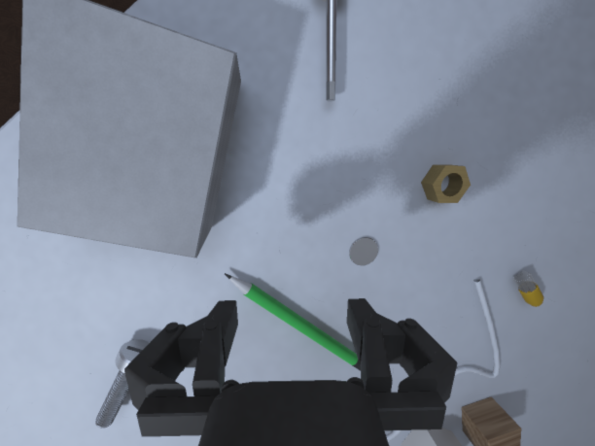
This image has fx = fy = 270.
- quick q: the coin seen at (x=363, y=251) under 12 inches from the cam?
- yes
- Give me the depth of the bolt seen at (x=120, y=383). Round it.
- roughly 0.18 meters
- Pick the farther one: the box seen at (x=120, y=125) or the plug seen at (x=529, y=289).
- the plug
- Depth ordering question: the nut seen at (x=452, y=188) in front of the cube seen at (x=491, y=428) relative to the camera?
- yes
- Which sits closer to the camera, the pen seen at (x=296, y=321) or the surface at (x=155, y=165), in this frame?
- the surface at (x=155, y=165)
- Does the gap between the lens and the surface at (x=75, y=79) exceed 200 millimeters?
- no
